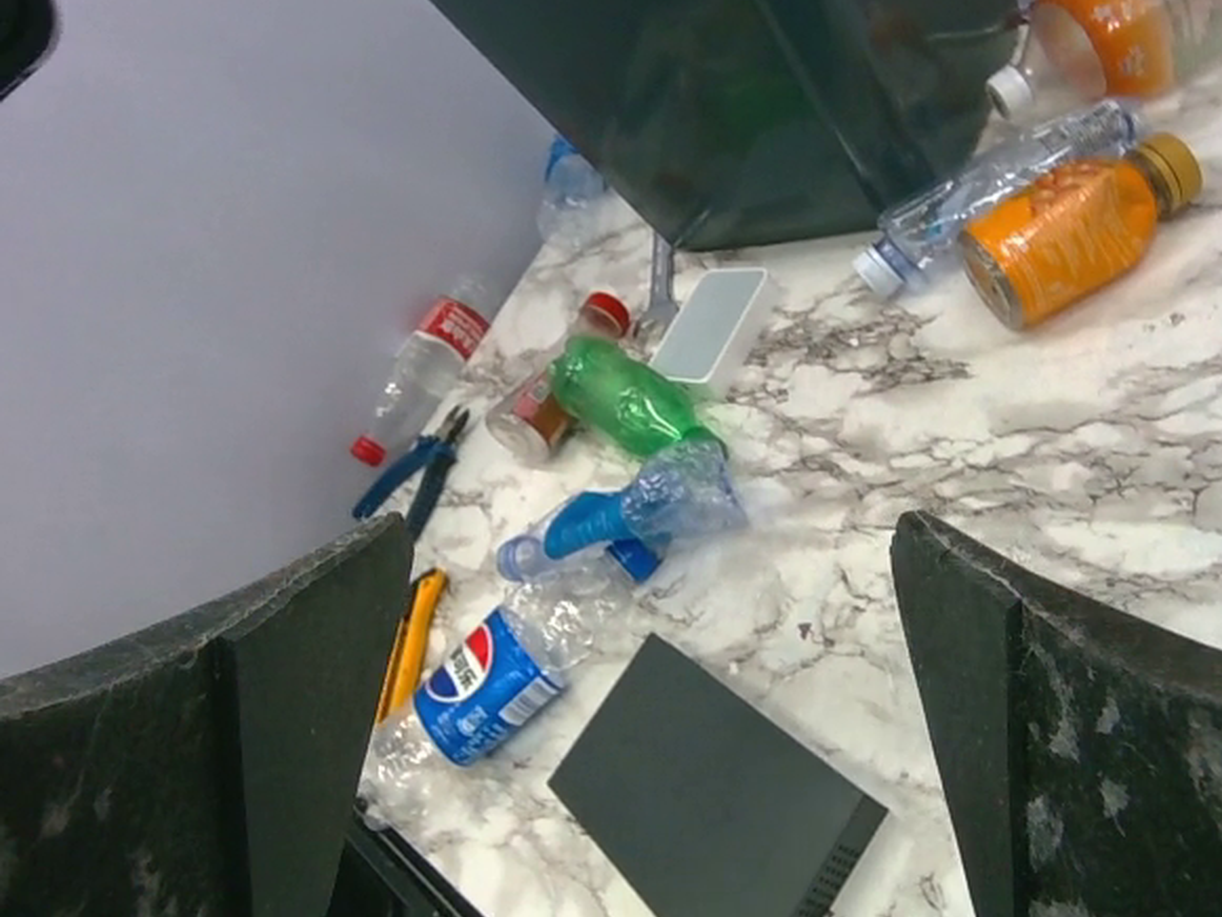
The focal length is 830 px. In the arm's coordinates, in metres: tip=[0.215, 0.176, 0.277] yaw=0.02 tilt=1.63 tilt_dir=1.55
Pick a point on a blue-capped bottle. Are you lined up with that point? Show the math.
Blue-capped bottle: at (507, 671)
Where the gripper would land if lowered straight down: (1066, 885)
Offset right in the image ≈ -0.266 m
Offset up in the image ≈ 0.150 m
Image right, in the arm's axes = (cos(yaw), sin(yaw)) = (cos(0.02), sin(0.02)) = (1.000, 0.020)
Image up, in the arm's axes = (-sin(yaw), cos(yaw)) = (-0.020, 1.000)
Move = offset right * image right + offset up * image up = -0.266 * (1.000, 0.020) + 0.150 * (-0.020, 1.000) = (-0.269, 0.145) m
New position = tip + move = (0.215, 0.176) + (-0.269, 0.145) = (-0.054, 0.321) m
Distance to move = sqrt((-0.269)^2 + 0.145^2) = 0.306 m
Lined up (within 0.02 m)? 0.306 >= 0.02, so no
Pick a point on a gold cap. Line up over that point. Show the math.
Gold cap: at (1174, 169)
Where the gripper would land if lowered straight down: (1066, 885)
Offset right in the image ≈ 0.166 m
Offset up in the image ≈ 0.291 m
Image right, in the arm's axes = (cos(yaw), sin(yaw)) = (cos(0.02), sin(0.02)) = (1.000, 0.020)
Image up, in the arm's axes = (-sin(yaw), cos(yaw)) = (-0.020, 1.000)
Move = offset right * image right + offset up * image up = 0.166 * (1.000, 0.020) + 0.291 * (-0.020, 1.000) = (0.160, 0.294) m
New position = tip + move = (0.215, 0.176) + (0.160, 0.294) = (0.375, 0.470) m
Distance to move = sqrt(0.160^2 + 0.294^2) = 0.335 m
Lined up already (within 0.02 m)? 0.335 >= 0.02, so no
